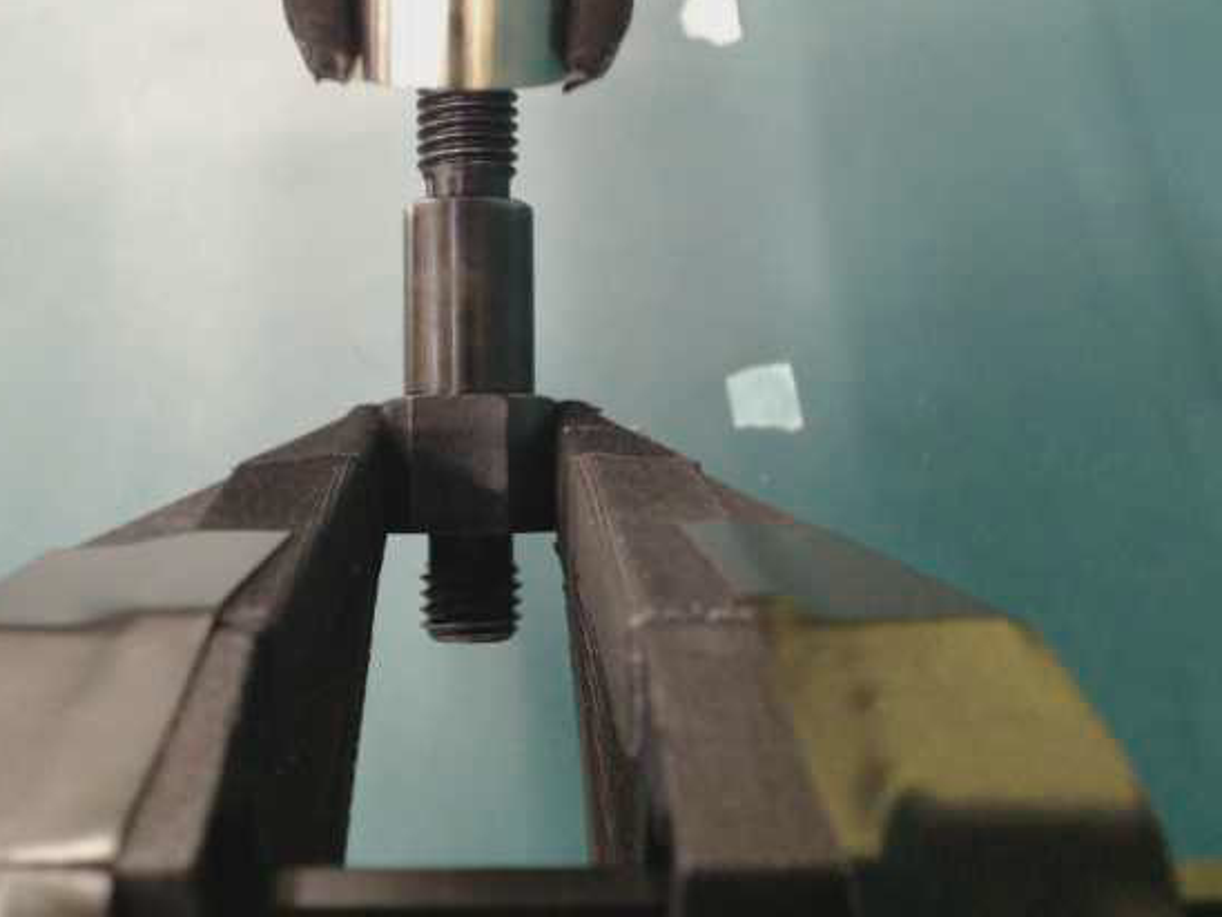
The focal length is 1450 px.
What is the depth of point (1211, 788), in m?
0.21
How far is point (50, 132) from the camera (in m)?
0.31
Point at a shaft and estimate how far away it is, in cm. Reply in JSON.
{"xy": [469, 304], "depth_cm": 13.1}
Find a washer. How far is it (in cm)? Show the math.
Location: (460, 30)
Opposite edges: (362, 32), (563, 32)
Span in pixels = 563 - 362 = 201 px
Actual span ≈ 1.8 cm
Distance from the camera = focal length · actual span / span in pixels = 1450 · 1.8 / 201 = 13.0 cm
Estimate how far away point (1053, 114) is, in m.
0.27
